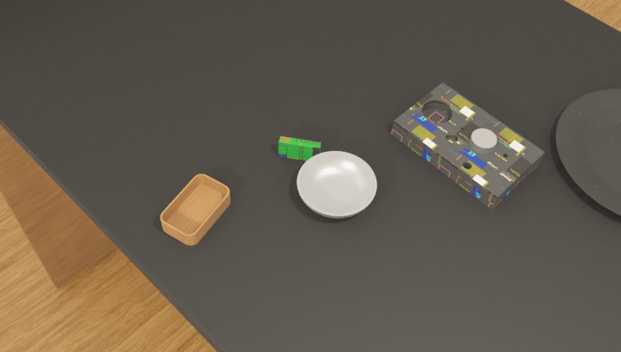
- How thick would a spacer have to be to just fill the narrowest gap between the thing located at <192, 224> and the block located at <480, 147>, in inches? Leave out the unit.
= 9.6
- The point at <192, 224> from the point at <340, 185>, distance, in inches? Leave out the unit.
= 7.7
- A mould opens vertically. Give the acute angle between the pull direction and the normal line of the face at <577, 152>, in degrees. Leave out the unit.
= 19
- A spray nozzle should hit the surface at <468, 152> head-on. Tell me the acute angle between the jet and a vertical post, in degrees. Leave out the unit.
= 0
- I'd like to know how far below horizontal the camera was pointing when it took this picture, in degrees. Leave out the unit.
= 54
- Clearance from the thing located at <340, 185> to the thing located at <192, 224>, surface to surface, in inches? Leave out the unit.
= 3.3
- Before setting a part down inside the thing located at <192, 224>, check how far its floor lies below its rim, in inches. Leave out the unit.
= 0.8
